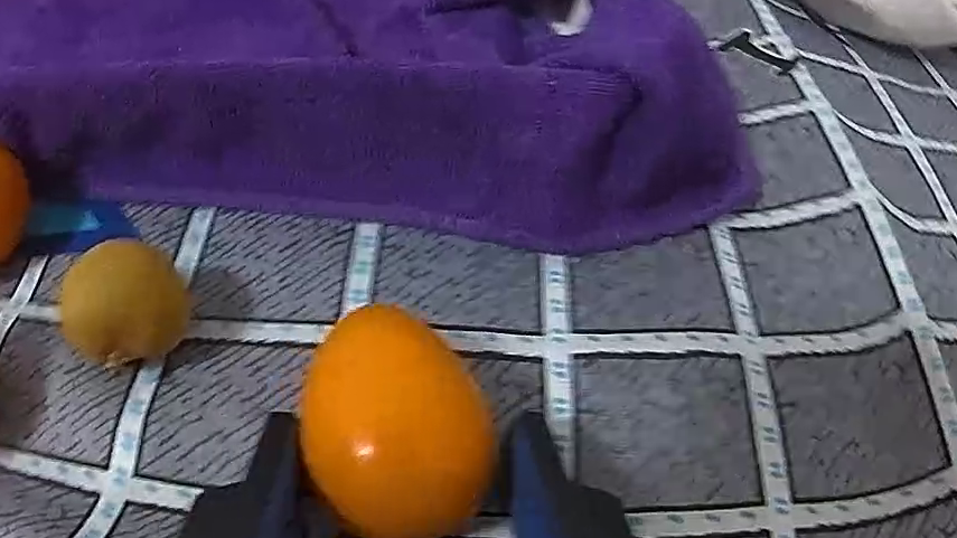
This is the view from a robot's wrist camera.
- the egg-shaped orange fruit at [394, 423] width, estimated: 31 millimetres
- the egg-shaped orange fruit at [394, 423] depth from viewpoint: 103 millimetres
